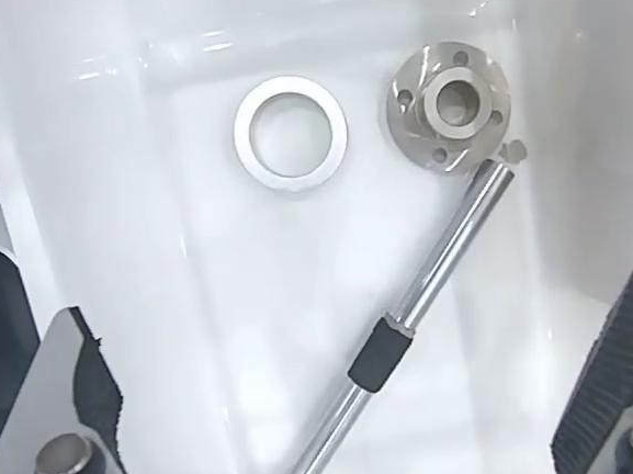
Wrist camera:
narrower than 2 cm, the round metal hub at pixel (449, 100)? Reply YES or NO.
NO
